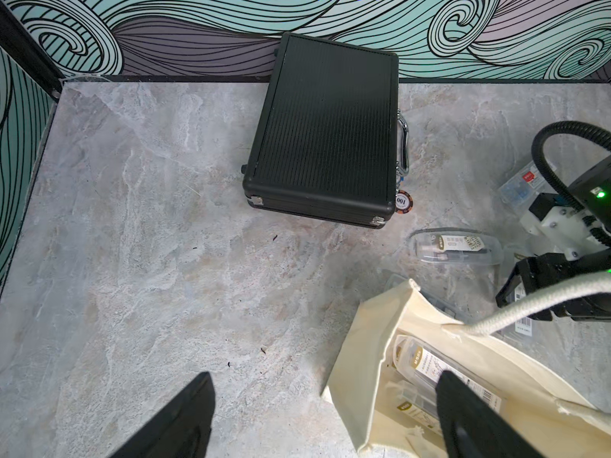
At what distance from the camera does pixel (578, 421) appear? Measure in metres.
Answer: 0.210
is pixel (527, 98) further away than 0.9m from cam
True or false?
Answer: false
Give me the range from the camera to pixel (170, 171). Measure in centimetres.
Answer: 41.9
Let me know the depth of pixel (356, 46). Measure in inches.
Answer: 17.7
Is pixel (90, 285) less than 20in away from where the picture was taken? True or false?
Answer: true
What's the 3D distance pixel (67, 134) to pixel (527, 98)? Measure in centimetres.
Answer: 87.5
